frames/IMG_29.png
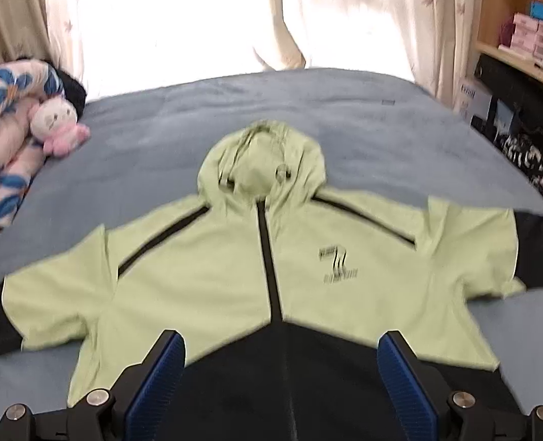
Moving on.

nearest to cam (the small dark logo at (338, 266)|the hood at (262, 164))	the small dark logo
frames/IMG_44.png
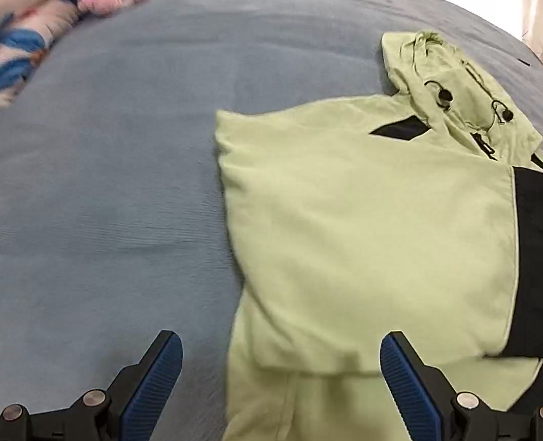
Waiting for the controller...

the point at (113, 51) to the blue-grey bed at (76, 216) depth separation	0.166 m
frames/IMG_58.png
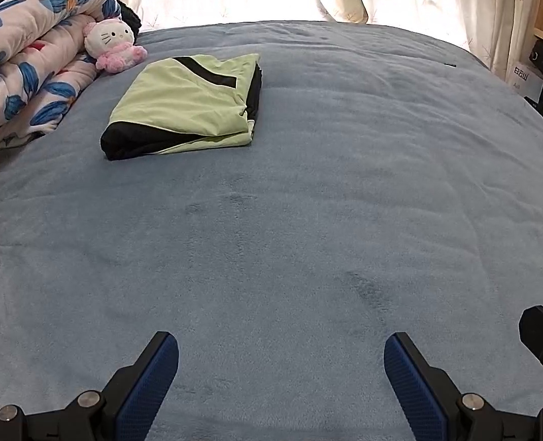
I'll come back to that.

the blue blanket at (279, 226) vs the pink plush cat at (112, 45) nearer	the blue blanket
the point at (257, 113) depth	0.551 m
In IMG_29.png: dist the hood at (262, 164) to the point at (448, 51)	1.181 m
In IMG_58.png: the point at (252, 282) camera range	0.306 m
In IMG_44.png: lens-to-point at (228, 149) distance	0.241 m
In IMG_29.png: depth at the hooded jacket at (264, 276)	0.441 m
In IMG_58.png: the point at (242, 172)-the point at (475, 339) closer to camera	the point at (475, 339)
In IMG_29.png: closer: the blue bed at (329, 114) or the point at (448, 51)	the blue bed at (329, 114)
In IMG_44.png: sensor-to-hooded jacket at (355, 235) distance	0.192 m
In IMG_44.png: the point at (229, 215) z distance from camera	0.205 m
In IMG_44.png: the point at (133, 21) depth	0.442 m
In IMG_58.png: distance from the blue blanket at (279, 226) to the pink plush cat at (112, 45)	0.817 m
